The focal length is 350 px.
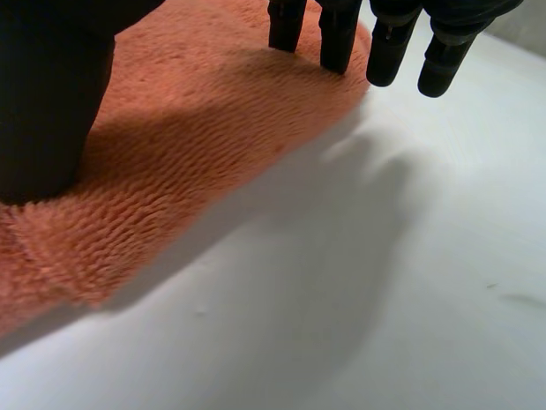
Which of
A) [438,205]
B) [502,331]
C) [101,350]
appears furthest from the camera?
[438,205]

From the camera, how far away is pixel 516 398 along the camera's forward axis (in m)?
0.110

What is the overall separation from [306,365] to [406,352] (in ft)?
0.114

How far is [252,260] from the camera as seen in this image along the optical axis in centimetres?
12.9

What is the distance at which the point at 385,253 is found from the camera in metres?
0.144

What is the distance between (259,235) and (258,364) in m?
0.049

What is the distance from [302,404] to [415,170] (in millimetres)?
141

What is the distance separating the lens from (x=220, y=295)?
0.117 m

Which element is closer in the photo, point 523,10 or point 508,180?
point 508,180

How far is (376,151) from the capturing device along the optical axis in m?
0.199

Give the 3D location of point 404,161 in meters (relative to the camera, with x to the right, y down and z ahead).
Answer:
(0.074, -0.024, 0.196)

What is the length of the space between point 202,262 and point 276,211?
0.040 meters

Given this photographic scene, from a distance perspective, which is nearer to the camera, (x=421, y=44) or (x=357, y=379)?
(x=357, y=379)

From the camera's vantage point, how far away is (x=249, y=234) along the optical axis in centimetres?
13.8

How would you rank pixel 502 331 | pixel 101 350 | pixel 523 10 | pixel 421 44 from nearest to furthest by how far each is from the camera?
1. pixel 101 350
2. pixel 502 331
3. pixel 421 44
4. pixel 523 10

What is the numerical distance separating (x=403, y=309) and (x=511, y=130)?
0.211 m

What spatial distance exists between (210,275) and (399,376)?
0.069m

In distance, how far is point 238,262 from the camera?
0.128 m

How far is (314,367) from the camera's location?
0.105m

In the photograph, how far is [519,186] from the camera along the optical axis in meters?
0.203

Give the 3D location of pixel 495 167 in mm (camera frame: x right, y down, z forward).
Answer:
(138, -23, 214)

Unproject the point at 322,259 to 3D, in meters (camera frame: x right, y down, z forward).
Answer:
(0.019, 0.021, 0.135)

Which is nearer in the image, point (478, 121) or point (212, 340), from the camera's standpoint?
point (212, 340)
